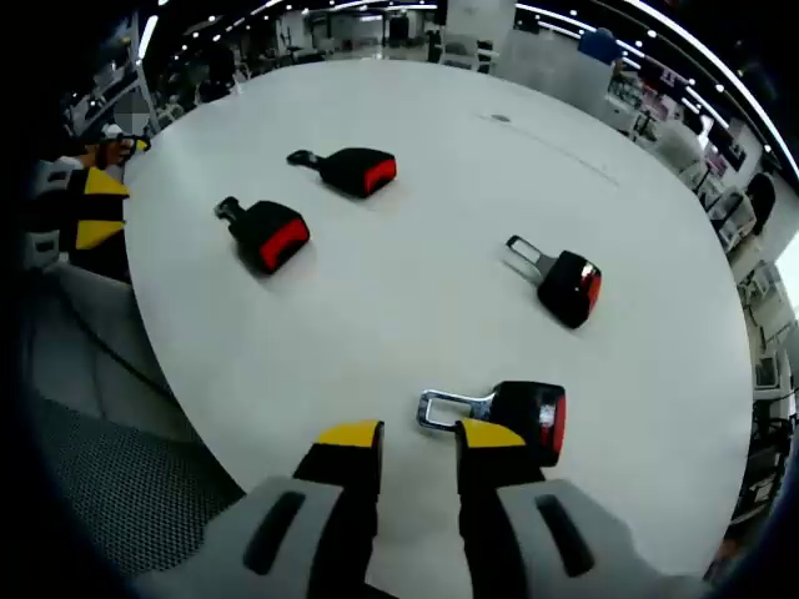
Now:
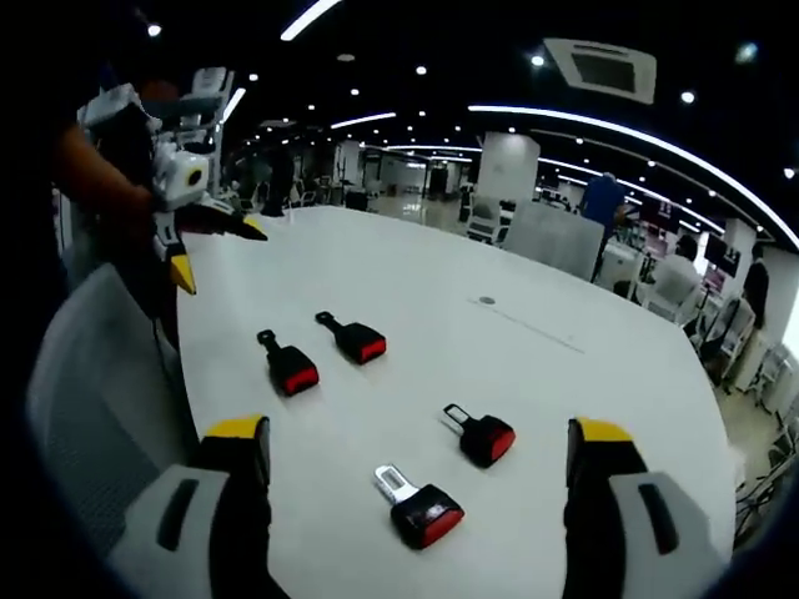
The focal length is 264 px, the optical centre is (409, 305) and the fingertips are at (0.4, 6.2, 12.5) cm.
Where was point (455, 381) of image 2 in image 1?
[497, 202]
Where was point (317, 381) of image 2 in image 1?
[307, 236]
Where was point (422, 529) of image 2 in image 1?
[548, 442]
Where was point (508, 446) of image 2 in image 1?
[597, 294]
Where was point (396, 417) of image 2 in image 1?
[437, 255]
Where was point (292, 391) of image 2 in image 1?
[273, 264]
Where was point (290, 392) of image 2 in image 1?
[270, 267]
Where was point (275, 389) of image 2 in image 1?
[248, 270]
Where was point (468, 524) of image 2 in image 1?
[577, 410]
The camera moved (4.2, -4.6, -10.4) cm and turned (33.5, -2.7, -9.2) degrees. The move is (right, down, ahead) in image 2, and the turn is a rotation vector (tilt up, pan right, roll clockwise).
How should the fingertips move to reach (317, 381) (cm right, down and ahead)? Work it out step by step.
In image 1: (307, 236)
Lens distortion: small
With the camera's turn undone = (307, 236) rotated by (-33.5, 2.7, 9.2) degrees = (320, 379)
Disparity in x = 320 − 317 = 3 px, too small to triangulate
Depth ≈ 30.7 cm
Right of the camera ≈ -11.5 cm
Down from the camera ≈ 9.6 cm
Offset = (right, down, depth) − fingertips = (-11.5, 9.6, 30.7) − (0.4, 6.2, 12.5) = (-11.9, 3.4, 18.2) cm
Is that point where the fingertips would close? no
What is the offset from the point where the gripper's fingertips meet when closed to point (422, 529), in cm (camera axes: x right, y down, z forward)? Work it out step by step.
In image 1: (548, 442)
Lens distortion: significant, but it mostly cancels in the depth
With the camera's turn undone = (548, 442) rotated by (-33.5, 2.7, 9.2) degrees = (636, 857)
Disparity in y = 857 − 529 = 328 px
Pixels from centre = 857 − 305 = 552 px
Depth = (focal length × move down − pixels from centre × move ahead) / disparity = (264 × (-4.6) − 552 × (-10.4)) / 328 = (-1214.4 − (-5740.8)) / 328 = 4526.4 / 328 = 13.8 cm
Right of the camera ≈ 0.9 cm
Down from the camera ≈ 16.2 cm
Offset = (right, down, depth) − fingertips = (0.9, 16.2, 13.8) − (0.4, 6.2, 12.5) = (0.5, 10.0, 1.3) cm
Is that point where the fingertips would close? no
